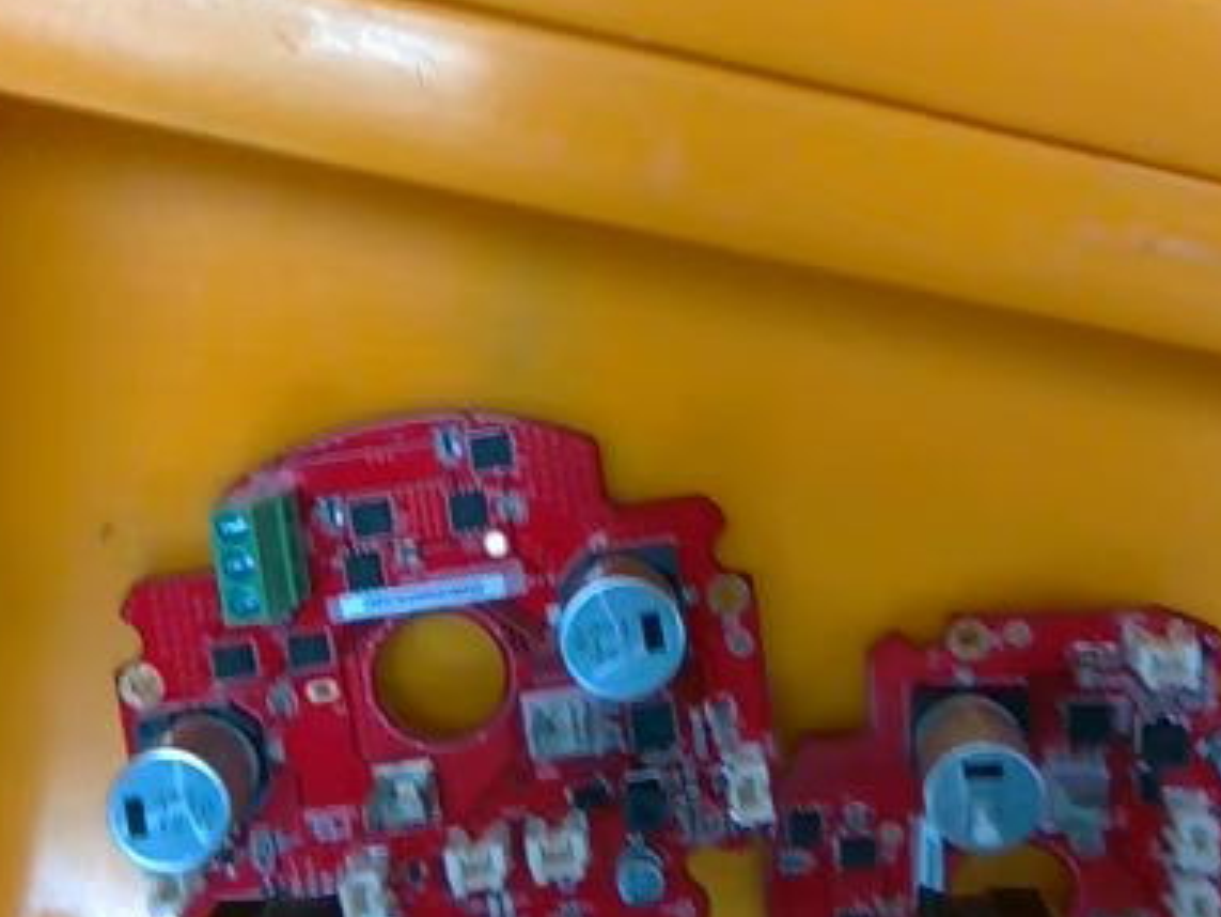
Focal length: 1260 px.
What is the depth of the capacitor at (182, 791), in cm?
16.3
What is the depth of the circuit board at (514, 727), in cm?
18.1
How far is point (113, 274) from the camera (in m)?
0.17
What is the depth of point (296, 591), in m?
0.17
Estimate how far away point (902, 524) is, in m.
0.18
